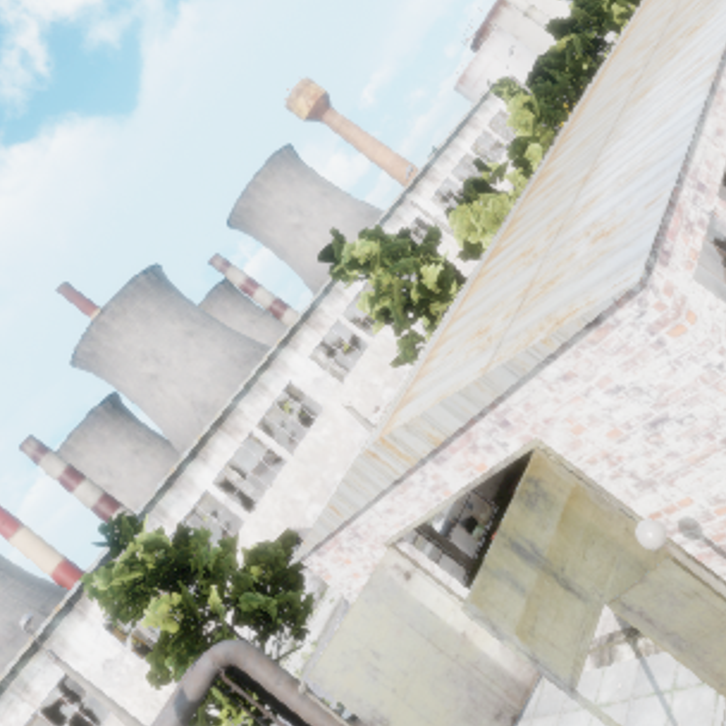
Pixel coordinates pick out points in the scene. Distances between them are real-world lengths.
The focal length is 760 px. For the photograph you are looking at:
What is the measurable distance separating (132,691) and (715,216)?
33820 millimetres

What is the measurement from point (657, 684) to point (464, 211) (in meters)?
23.8

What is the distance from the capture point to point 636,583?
11.1m

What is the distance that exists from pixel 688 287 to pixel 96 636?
3399 centimetres

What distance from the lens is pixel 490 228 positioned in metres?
33.3

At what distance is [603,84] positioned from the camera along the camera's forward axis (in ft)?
67.6

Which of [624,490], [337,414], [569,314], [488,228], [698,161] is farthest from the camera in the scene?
[337,414]

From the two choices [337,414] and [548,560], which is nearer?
[548,560]

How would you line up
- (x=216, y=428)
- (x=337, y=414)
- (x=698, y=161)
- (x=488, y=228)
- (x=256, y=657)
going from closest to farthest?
1. (x=698, y=161)
2. (x=256, y=657)
3. (x=488, y=228)
4. (x=216, y=428)
5. (x=337, y=414)

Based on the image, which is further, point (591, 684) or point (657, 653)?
point (591, 684)

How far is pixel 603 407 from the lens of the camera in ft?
35.4

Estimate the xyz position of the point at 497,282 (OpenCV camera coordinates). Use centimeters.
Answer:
(254, -160, 1437)

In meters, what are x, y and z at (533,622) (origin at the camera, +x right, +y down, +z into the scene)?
(2.26, 3.29, 10.96)

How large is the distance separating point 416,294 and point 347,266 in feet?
9.63

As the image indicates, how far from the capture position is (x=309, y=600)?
72.9ft

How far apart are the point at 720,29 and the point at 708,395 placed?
8192mm

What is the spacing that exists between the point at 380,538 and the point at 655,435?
24.0 ft

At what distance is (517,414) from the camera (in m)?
11.8

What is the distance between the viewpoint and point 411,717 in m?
16.0

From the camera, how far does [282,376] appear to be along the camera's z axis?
46.0 metres

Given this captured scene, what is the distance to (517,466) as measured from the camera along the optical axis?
2238 cm

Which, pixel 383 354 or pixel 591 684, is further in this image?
pixel 383 354

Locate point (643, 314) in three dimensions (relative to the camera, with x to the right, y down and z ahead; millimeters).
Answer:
(3399, -662, 9337)
